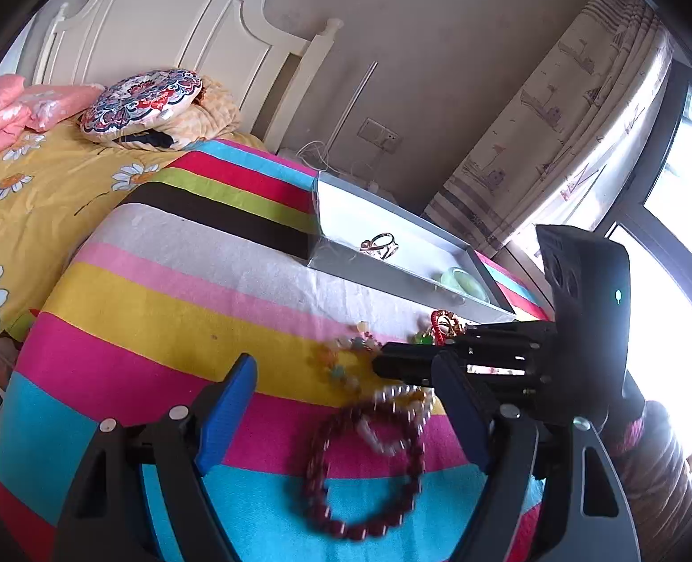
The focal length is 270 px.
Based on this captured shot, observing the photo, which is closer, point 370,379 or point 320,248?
point 370,379

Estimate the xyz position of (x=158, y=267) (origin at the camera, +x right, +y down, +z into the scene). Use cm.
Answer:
(-12.8, -1.0, 15.7)

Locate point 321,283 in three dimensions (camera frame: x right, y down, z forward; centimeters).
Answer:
(-2.0, 0.2, 23.2)

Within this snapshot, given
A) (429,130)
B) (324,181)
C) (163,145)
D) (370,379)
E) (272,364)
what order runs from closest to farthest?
(272,364), (370,379), (324,181), (163,145), (429,130)

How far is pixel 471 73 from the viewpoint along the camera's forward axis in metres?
0.818

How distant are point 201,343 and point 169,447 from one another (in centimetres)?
9.1

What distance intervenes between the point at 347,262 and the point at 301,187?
179 millimetres

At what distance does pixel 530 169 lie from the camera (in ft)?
2.372

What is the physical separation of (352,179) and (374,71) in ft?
1.508

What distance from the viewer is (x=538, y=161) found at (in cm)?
69.5

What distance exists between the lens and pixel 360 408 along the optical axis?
15.2cm

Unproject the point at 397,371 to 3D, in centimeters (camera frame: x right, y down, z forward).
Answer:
(3.2, 5.6, 16.2)

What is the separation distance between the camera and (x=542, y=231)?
0.390ft

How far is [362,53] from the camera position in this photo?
769 mm

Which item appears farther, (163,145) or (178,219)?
(163,145)

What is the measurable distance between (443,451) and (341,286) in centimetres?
15.9

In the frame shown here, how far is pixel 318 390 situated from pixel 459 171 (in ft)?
3.164

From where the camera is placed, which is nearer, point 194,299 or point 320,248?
point 194,299

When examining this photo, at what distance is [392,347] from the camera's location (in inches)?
7.02

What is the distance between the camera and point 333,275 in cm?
24.6

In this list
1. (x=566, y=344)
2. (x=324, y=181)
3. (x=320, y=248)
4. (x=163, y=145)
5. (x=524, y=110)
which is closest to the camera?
(x=566, y=344)

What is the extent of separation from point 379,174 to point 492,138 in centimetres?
50.1

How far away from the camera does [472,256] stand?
0.427 meters
